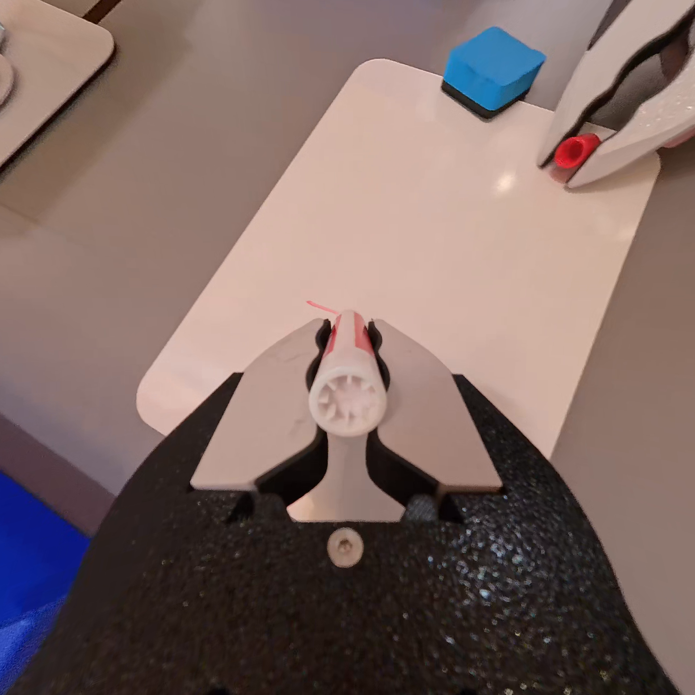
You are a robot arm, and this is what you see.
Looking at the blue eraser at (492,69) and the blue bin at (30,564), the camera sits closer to the blue bin.
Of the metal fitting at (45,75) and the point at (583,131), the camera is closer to the point at (583,131).
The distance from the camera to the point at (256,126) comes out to 22.8 cm.
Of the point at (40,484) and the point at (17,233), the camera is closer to the point at (40,484).
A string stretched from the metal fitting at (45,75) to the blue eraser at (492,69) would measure 36.6 cm.
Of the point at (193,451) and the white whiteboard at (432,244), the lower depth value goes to the point at (193,451).
